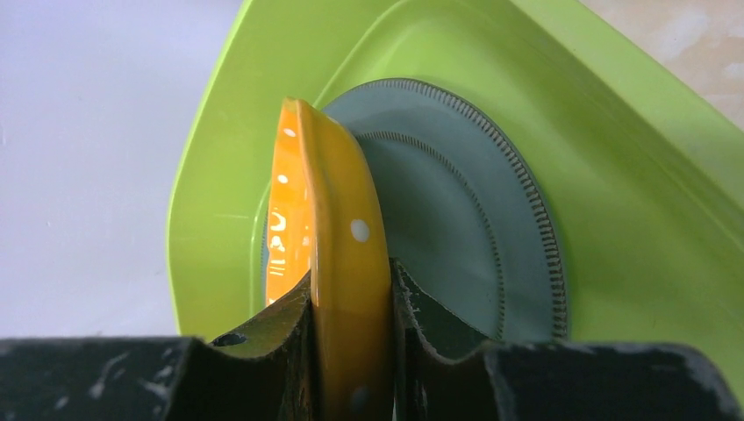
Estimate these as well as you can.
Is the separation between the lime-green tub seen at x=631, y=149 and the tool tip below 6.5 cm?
Nope

